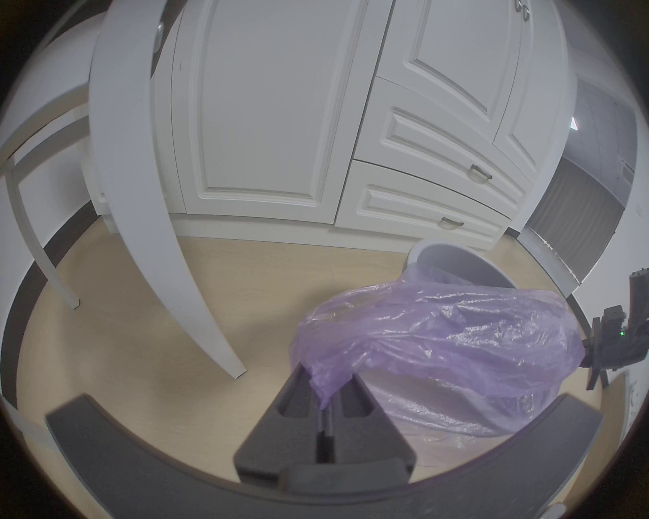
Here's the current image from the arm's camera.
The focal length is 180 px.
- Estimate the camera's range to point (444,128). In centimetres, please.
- It's about 30.2 cm away.
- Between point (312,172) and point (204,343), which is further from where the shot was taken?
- It would be point (312,172).
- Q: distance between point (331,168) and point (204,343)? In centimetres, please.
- Close to 38.8 cm.
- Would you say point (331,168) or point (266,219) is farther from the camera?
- Point (266,219) is the farther one.
